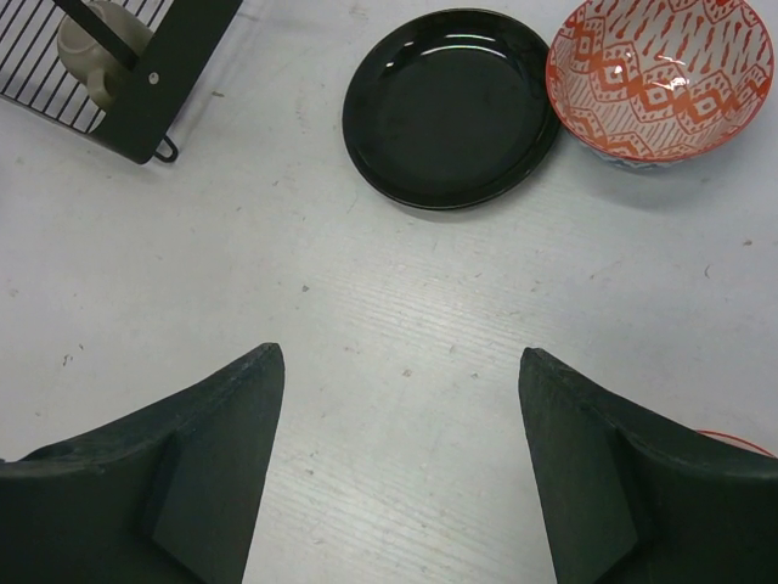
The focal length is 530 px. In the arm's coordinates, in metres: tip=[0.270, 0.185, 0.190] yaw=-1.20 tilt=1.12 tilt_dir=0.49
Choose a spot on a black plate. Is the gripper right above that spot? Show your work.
Black plate: pixel (452, 107)
Going straight down, the gripper lands at: (475, 389)
Error right in the picture ≈ -0.010 m
Error up in the picture ≈ 0.193 m
Picture right, in the arm's axes = (cos(yaw), sin(yaw)) = (cos(-1.20), sin(-1.20)) = (0.362, -0.932)
Picture up, in the arm's axes = (-sin(yaw), cos(yaw)) = (0.932, 0.362)
Move = error right × picture right + error up × picture up = -0.010 × (0.362, -0.932) + 0.193 × (0.932, 0.362) = (0.176, 0.079) m
Goal = tip + move = (0.270, 0.185) + (0.176, 0.079) = (0.446, 0.264) m
Distance to move = √(0.176² + 0.079²) = 0.193 m
Lined up (within 0.02 m)? 0.193 ≥ 0.02, so no
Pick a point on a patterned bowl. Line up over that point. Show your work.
Patterned bowl: pixel (661, 76)
Going straight down, the gripper lands at: (475, 389)
Error right in the picture ≈ 0.125 m
Error up in the picture ≈ 0.194 m
Picture right, in the arm's axes = (cos(yaw), sin(yaw)) = (cos(-1.20), sin(-1.20)) = (0.362, -0.932)
Picture up, in the arm's axes = (-sin(yaw), cos(yaw)) = (0.932, 0.362)
Move = error right × picture right + error up × picture up = 0.125 × (0.362, -0.932) + 0.194 × (0.932, 0.362) = (0.226, -0.046) m
Goal = tip + move = (0.270, 0.185) + (0.226, -0.046) = (0.496, 0.139) m
Distance to move = √(0.226² + (-0.046)²) = 0.231 m
Lined up before moving (within 0.02 m)? 0.231 ≥ 0.02, so no
